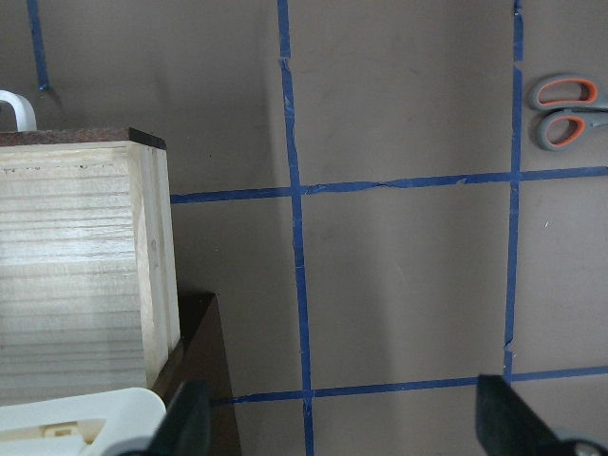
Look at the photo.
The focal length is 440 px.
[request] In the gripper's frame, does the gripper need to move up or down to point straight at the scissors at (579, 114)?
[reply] up
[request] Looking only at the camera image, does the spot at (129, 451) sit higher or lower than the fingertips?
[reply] lower
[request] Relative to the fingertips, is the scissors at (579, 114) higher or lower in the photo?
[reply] higher
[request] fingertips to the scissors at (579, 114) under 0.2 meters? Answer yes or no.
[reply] no
